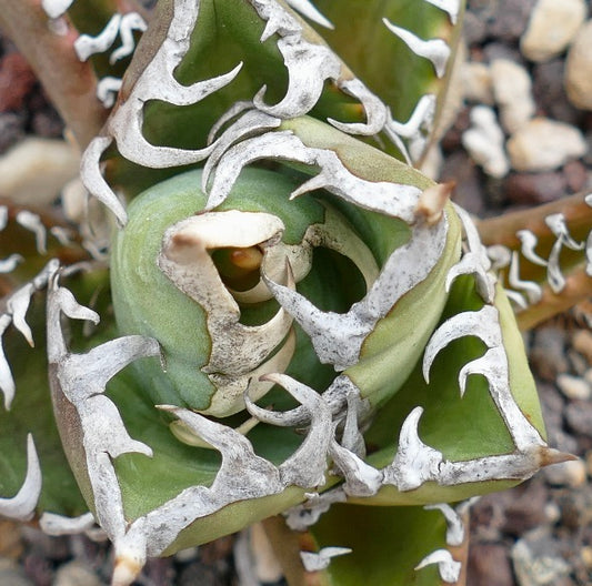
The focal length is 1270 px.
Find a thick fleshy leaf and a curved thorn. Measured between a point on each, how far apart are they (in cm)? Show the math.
Thick fleshy leaf: at (543, 255), depth ≈ 26.7 cm
Curved thorn: at (98, 179), depth ≈ 21.9 cm
Gap in the image plane ≈ 8.7 cm
Depth gap = 26.7 - 21.9 = 4.8 cm
Distance = sqrt(gap in the image plane^2 + depth gap^2) = sqrt(8.7^2 + 4.8^2) = 9.9 cm
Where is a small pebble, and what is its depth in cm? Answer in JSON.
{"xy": [544, 145], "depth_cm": 33.1}
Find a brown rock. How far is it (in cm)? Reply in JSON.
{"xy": [534, 188], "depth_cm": 32.7}
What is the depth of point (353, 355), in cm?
20.0
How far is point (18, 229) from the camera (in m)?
0.277
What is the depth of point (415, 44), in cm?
24.6
